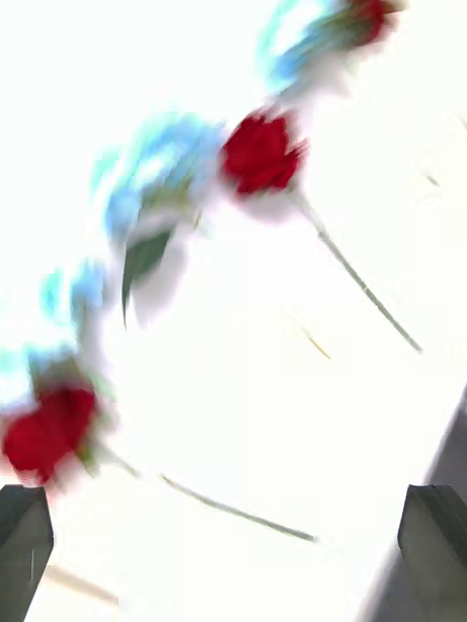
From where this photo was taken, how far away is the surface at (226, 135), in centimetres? 42.1 cm
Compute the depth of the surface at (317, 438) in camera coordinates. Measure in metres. 0.451 m
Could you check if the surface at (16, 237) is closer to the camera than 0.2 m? no
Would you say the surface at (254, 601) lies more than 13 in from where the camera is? yes
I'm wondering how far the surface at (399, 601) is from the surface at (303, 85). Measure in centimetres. 62.8 cm
